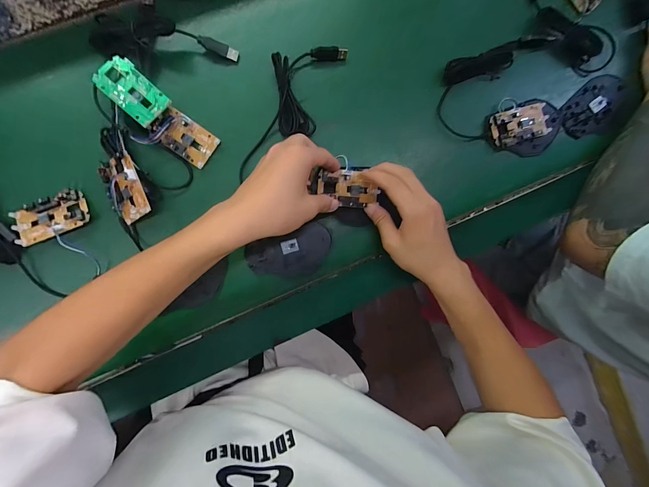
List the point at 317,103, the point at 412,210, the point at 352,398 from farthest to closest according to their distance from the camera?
1. the point at 317,103
2. the point at 352,398
3. the point at 412,210

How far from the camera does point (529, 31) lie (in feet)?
1.36

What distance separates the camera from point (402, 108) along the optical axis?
0.41 metres

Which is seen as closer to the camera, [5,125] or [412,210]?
[412,210]

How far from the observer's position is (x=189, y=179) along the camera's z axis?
14.60 inches

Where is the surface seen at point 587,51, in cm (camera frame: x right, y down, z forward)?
(39.4, -28.8, 43.6)

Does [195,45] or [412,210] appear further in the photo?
[195,45]

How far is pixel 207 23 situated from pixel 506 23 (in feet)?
1.36

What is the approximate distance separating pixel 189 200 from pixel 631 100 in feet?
2.19

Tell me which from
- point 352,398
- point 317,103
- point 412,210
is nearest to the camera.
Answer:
point 412,210

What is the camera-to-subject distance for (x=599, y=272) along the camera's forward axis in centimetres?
37.9

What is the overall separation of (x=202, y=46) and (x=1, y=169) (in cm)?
28.0

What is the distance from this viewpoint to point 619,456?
4.325 ft

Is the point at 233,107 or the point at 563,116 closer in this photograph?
the point at 233,107

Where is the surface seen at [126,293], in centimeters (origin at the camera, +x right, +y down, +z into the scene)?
(-16.5, 4.2, 24.3)

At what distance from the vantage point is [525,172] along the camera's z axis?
0.42 metres

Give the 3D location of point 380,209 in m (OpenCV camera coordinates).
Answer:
(0.069, -0.042, 0.363)

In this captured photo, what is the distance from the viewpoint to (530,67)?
16.68 inches

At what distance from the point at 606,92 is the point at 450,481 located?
0.57 meters

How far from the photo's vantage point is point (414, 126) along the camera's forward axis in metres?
0.41

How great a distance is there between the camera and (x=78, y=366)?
23.1 cm

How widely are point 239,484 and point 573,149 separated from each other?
0.58m

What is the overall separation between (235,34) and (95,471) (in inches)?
18.51
